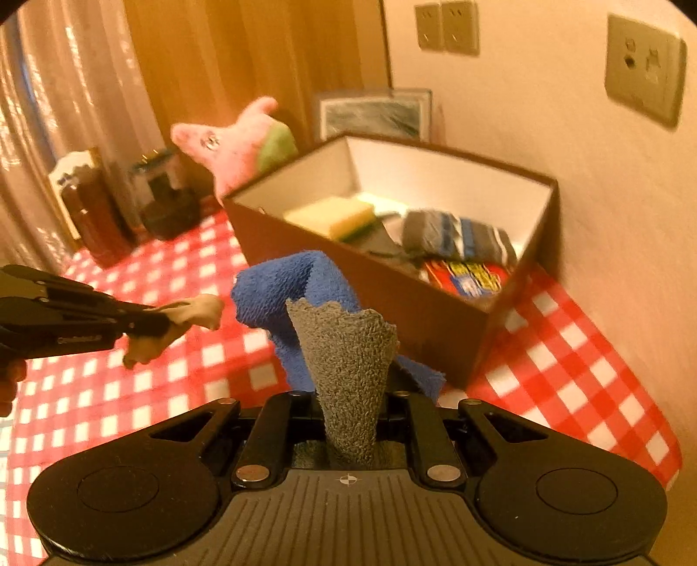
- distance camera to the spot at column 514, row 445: 6.2 centimetres
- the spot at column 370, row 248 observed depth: 39.4 centimetres
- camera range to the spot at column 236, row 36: 43.6 centimetres
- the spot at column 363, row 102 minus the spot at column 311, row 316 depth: 39.3 centimetres
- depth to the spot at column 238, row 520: 4.3 centimetres
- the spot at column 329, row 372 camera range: 8.8 centimetres
